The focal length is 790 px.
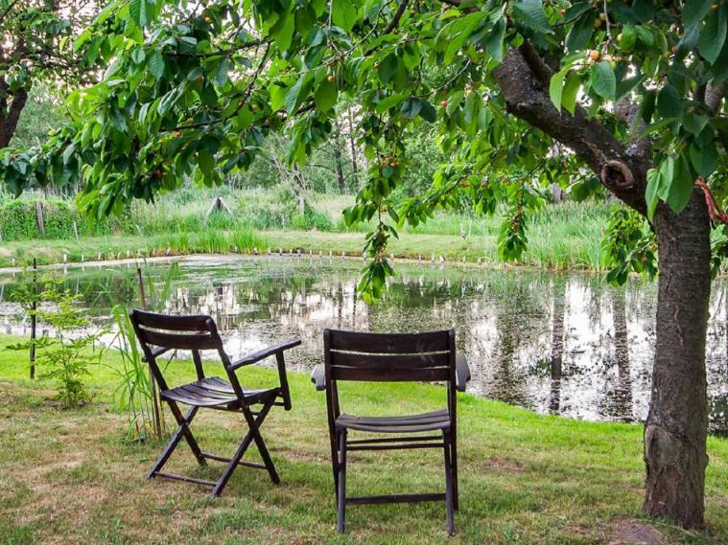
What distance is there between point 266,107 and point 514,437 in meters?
3.50

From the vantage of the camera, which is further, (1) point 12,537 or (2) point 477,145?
(2) point 477,145

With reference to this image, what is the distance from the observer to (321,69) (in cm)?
240

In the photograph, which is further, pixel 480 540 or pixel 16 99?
pixel 16 99

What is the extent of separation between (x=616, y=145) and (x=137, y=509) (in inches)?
110

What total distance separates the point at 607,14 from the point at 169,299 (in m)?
11.9

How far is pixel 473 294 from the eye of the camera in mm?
12914

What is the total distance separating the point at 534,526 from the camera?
143 inches

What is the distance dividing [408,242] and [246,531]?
1571 centimetres

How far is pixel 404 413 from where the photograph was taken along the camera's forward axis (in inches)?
252

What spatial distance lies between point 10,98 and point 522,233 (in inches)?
168

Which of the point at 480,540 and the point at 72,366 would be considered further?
the point at 72,366

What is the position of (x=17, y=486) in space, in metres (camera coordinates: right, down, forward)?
(-1.82, 1.12, 4.30)

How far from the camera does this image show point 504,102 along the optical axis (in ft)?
11.7

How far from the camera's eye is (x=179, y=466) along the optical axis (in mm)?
4653

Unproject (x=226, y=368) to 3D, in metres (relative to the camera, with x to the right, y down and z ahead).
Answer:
(-0.65, 0.45, 3.84)

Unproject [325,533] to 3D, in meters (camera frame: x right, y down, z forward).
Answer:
(-0.17, 1.15, 3.61)

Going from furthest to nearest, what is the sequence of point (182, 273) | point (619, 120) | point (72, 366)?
point (182, 273) → point (72, 366) → point (619, 120)

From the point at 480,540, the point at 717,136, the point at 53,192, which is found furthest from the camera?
the point at 53,192

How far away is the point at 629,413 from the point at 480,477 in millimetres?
2952

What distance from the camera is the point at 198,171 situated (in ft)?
10.8

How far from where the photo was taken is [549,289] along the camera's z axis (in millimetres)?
13073

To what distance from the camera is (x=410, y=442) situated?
445cm
